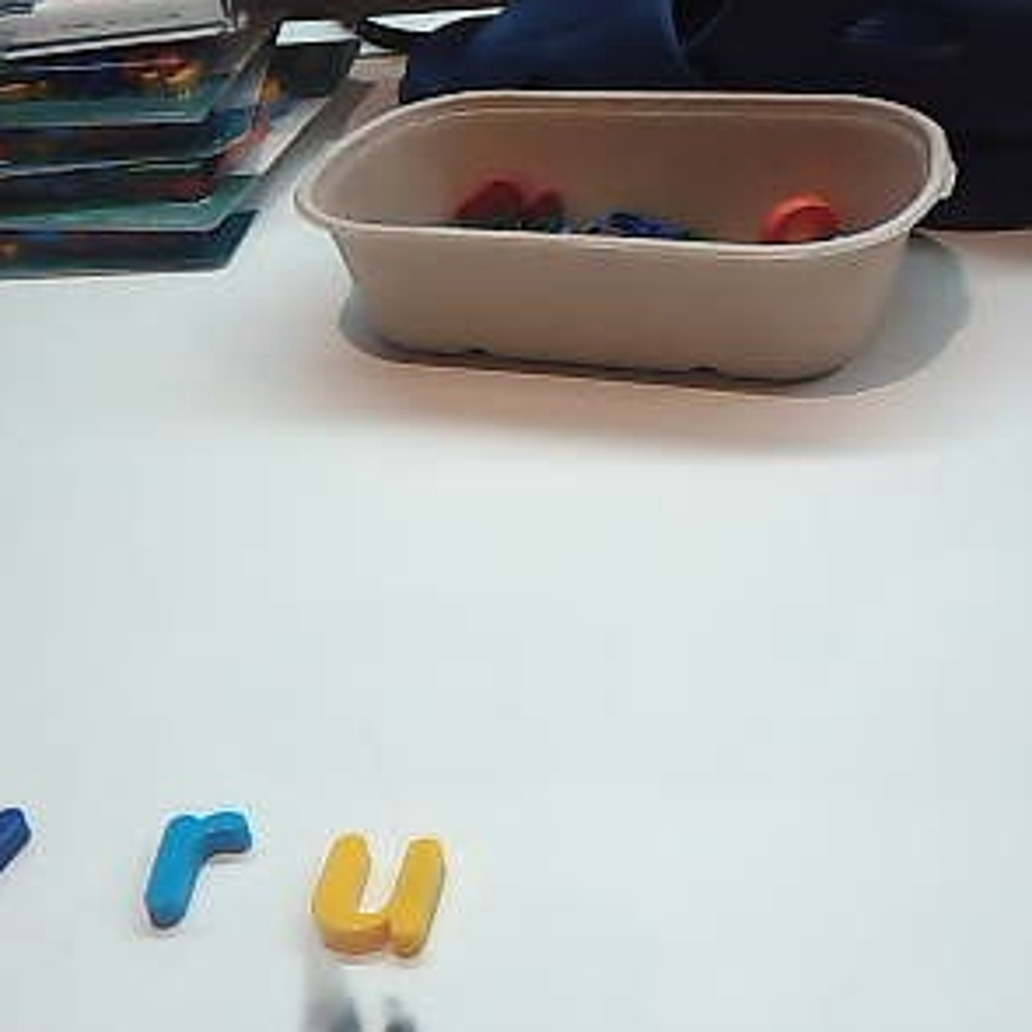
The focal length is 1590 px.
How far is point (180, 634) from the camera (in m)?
0.38
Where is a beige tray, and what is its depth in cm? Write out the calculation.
Location: (739, 306)
Endpoints: (326, 230), (903, 237)
Span in the image = √((903 − 326)² + (237 − 230)²) = 577 px
True span ≈ 16.0 cm
Depth = focal length × true span / span in the image = 1590 × 16.0 / 577 = 44.1 cm
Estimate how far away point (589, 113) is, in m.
0.52
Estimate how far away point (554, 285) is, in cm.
44.2
